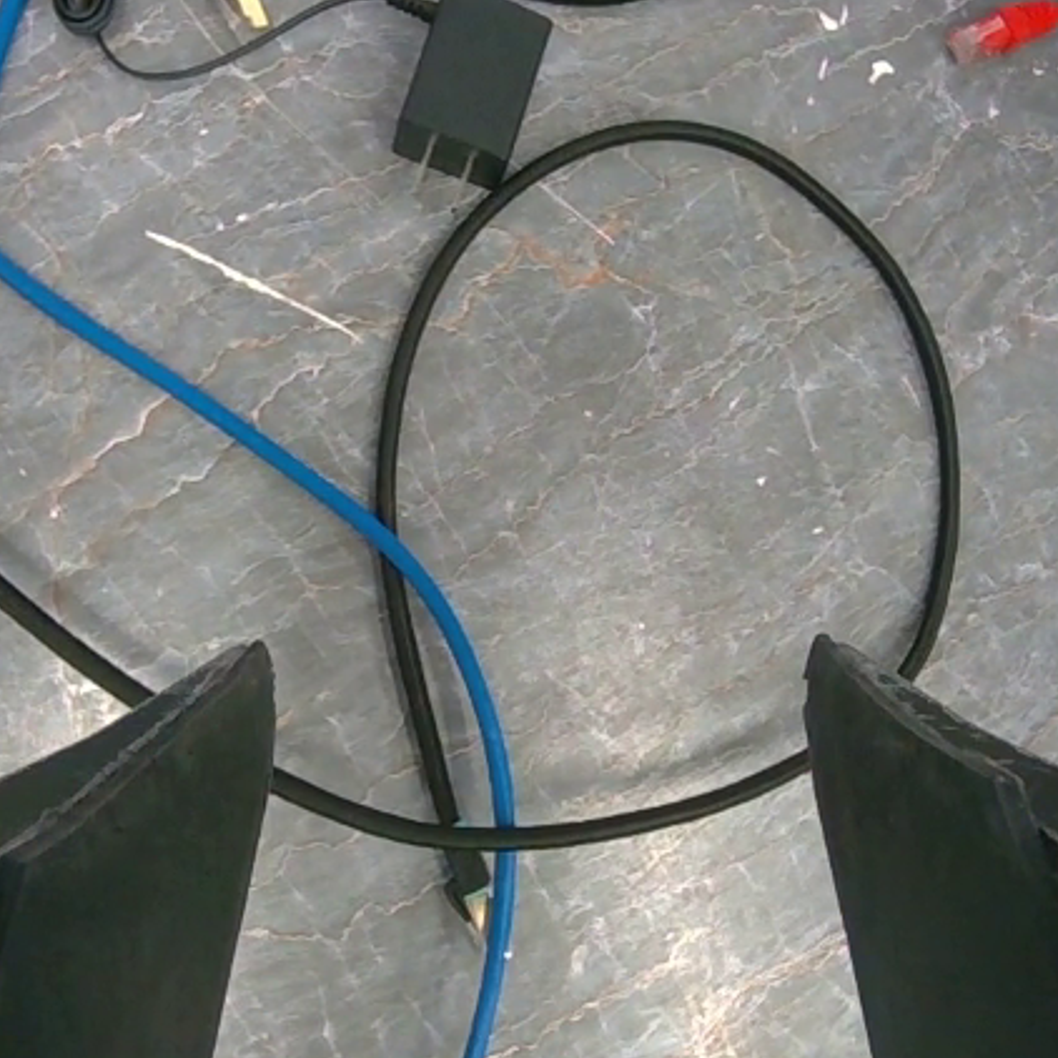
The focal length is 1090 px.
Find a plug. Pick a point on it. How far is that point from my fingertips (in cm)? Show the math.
Where the fingertips would meet: at (541, 673), depth ≈ 14.9 cm
Plug: at (470, 94), depth ≈ 32.2 cm
Ahead = object depth - fingertip depth = 32.2 - 14.9 = 17.3 cm
Right of the fingertips ≈ -2.4 cm
Down from the fingertips ≈ -15.1 cm
Distance = sqrt(ahead^2 + right^2 + down^2) = sqrt(17.3^2 + (-2.4)^2 + (-15.1)^2) = 23.1 cm
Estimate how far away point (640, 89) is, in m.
0.362
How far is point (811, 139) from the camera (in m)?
0.376
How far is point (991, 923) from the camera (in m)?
0.088
